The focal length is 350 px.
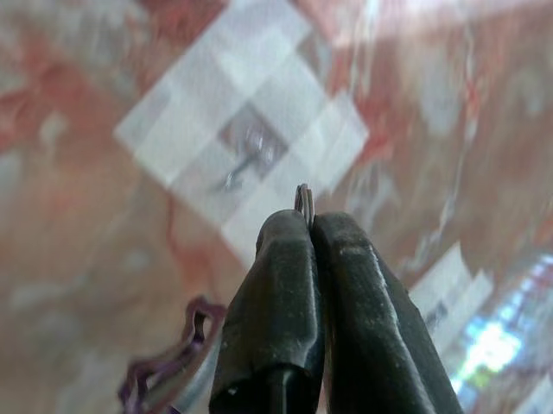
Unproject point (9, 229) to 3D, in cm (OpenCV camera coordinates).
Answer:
(-11.6, 1.2, 15.1)

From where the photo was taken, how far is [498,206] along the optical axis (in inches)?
11.46

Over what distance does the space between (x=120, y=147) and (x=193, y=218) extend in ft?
0.167

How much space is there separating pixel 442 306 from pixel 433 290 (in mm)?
27

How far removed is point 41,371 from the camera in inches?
7.02

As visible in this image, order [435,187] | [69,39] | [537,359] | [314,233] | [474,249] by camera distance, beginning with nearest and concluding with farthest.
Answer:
1. [314,233]
2. [69,39]
3. [435,187]
4. [474,249]
5. [537,359]

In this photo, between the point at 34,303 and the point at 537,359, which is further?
the point at 537,359

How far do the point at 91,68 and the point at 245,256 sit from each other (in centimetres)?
12.3

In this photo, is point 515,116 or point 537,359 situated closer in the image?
point 515,116

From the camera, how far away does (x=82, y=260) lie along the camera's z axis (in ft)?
0.554

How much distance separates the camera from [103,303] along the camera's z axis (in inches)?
7.10

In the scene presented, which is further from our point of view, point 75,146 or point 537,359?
point 537,359

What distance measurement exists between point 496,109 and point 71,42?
0.883ft

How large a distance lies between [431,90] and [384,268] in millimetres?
193

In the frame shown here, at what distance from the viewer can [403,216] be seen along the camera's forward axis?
0.249 metres

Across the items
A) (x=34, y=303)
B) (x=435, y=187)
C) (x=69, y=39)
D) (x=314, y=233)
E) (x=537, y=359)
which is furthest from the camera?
(x=537, y=359)

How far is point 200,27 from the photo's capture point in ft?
0.512

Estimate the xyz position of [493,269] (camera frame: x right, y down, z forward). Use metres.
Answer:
(0.198, 0.061, 0.315)

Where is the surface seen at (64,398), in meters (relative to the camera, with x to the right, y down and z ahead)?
(-0.115, 0.107, 0.189)

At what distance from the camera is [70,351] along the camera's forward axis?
18.1 centimetres

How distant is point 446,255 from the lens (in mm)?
281

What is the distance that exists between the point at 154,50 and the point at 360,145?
126mm

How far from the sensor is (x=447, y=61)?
220 millimetres
